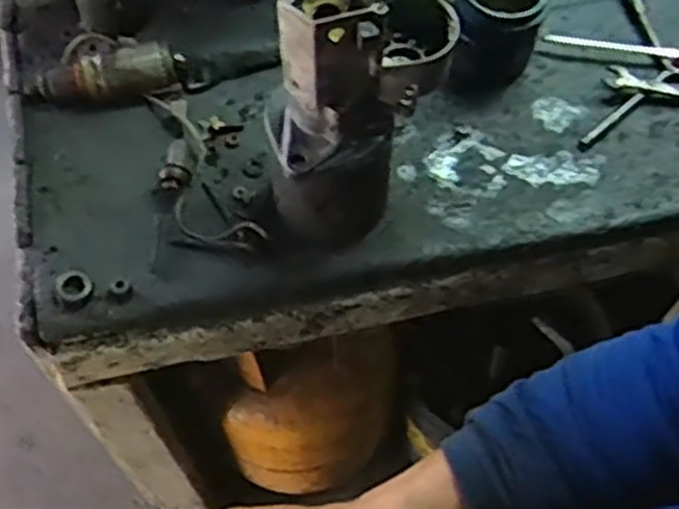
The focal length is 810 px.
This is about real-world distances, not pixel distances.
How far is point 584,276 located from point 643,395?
1.355 feet

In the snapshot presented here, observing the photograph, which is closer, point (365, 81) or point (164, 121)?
point (365, 81)

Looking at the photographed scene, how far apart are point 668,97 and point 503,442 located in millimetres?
532

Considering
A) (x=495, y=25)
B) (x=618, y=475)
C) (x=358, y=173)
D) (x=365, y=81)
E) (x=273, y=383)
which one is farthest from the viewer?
(x=273, y=383)

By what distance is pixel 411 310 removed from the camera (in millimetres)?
824

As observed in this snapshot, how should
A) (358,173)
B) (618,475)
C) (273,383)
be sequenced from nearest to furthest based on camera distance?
(618,475)
(358,173)
(273,383)

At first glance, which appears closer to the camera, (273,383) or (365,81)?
(365,81)

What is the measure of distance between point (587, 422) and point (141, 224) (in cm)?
50.0

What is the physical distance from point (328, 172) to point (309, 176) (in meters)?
0.017

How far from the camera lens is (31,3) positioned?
90.8 centimetres

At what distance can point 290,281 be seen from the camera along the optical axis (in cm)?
77.3

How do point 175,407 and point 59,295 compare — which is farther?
point 175,407

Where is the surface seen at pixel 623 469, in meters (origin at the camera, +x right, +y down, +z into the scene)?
(0.149, 0.114, 0.432)

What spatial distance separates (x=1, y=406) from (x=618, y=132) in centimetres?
126.1

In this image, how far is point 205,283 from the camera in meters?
0.768

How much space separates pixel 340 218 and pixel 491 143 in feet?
0.654

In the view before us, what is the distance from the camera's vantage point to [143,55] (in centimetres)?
83.1

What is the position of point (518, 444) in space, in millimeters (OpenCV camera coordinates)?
(100, 107, 458)

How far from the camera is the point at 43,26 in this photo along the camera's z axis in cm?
89.4

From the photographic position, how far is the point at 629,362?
0.453 metres

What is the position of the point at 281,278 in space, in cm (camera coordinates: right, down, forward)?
(-5.6, 2.3, 77.2)

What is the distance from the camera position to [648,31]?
0.915 meters

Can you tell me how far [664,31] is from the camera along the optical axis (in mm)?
914
